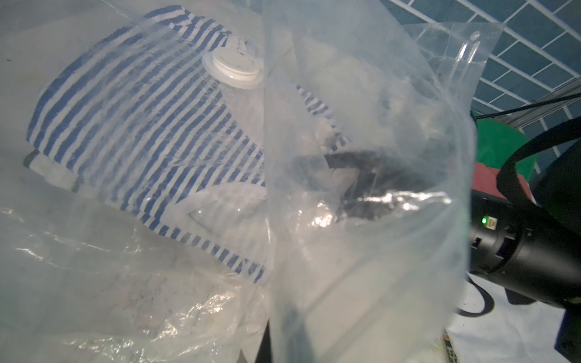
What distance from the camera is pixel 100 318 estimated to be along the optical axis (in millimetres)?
168

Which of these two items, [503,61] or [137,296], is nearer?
[137,296]

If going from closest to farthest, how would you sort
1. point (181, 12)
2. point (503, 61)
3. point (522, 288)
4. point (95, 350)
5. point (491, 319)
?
point (522, 288) < point (95, 350) < point (181, 12) < point (491, 319) < point (503, 61)

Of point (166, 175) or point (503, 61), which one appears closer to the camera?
point (166, 175)

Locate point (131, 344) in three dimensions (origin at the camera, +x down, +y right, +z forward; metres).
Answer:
(0.125, -0.130, 0.169)

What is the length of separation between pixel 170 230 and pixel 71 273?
80 mm

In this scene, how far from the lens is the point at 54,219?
175mm

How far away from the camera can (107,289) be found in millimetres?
175

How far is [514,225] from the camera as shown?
0.129 meters

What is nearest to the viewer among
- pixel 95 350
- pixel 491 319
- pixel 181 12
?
pixel 95 350

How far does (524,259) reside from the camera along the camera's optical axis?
4.76 inches

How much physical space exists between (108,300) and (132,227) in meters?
0.058

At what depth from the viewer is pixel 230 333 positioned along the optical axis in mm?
192

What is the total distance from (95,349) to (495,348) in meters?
0.481

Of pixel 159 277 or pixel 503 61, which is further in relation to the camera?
pixel 503 61

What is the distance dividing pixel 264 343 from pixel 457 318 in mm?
351

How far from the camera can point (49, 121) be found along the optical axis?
17.1 cm

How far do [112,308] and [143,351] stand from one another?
4.3 cm

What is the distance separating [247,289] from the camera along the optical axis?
8.07 inches

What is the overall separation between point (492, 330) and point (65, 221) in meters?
0.540

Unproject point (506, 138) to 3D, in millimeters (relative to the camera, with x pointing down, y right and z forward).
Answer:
(-95, 480, 443)

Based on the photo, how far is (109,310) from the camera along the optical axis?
0.562ft

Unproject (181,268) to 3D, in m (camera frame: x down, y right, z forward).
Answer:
(0.075, -0.101, 0.194)
